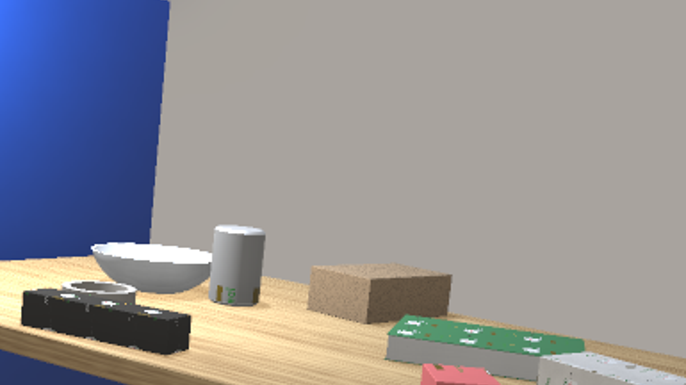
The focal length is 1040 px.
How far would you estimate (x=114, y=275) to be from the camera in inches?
59.14

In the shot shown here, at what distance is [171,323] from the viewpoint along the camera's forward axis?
1.130m

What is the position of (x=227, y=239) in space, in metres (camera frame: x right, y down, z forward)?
(-0.164, 0.068, 1.480)

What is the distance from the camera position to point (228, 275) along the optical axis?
4.857ft

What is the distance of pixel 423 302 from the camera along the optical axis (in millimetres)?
1550

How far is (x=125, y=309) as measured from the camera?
45.58 inches

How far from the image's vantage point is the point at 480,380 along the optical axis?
1.044m

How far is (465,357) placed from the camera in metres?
1.209

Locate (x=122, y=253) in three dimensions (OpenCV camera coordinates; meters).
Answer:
(-0.343, 0.097, 1.621)

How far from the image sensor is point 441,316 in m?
1.591

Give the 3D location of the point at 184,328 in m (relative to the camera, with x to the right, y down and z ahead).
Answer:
(-0.177, 0.153, 1.155)

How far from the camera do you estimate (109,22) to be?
182.8 centimetres
